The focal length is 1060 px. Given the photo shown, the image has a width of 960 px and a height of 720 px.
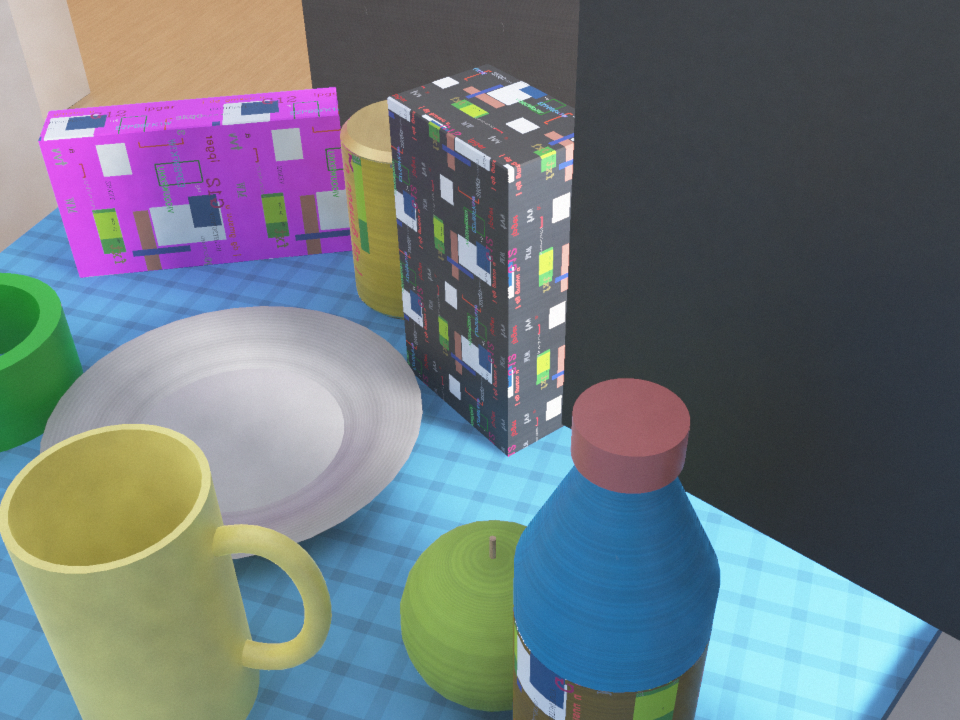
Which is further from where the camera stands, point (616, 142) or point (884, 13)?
point (616, 142)

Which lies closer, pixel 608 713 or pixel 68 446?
pixel 608 713

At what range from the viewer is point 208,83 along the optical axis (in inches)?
91.17

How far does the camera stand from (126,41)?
2505 millimetres

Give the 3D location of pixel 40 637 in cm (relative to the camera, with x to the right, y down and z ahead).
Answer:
(-18.8, 11.9, 45.5)

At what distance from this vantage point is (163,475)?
400mm

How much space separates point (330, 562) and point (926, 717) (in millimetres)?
255

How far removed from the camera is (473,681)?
38.8cm

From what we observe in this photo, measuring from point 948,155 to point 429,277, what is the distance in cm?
29.2

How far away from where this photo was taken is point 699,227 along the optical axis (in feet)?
1.108

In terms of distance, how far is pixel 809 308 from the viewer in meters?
0.325

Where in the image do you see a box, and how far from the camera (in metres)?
[199, 180], 0.637 metres

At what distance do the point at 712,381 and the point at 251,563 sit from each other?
235 mm

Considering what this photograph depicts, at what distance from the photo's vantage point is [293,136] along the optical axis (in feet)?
2.064

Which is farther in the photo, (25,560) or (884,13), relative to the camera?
(25,560)

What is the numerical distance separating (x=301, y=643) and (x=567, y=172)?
221 millimetres

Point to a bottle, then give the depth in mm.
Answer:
(615, 570), 280 mm

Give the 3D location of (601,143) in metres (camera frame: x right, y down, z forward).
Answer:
(0.040, -0.071, 0.348)

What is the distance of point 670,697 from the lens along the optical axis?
1.005 ft
